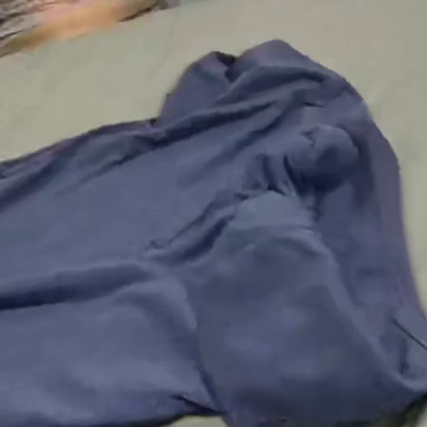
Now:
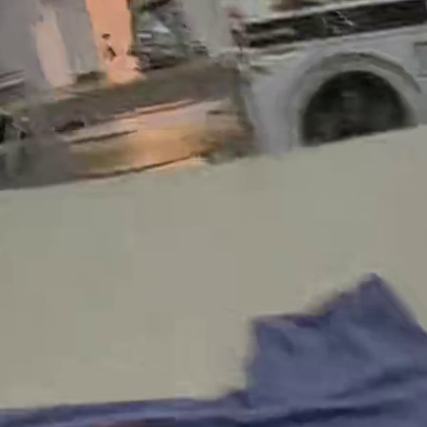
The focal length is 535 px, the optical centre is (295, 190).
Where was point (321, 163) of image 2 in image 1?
[235, 2]
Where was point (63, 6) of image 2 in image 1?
out of view
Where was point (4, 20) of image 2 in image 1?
out of view
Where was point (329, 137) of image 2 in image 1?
out of view
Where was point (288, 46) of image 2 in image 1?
out of view
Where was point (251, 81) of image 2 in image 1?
out of view
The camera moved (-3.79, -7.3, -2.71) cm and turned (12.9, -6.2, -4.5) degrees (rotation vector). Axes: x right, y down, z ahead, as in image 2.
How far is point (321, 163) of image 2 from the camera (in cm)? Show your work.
Match in image 1: (235, 2)
Lens distortion: too large to triangulate
Estimated depth ≈ 102.9 cm
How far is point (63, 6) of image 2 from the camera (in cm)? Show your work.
Match in image 1: out of view, so can't triangulate
Estimated depth ≈ 633.2 cm
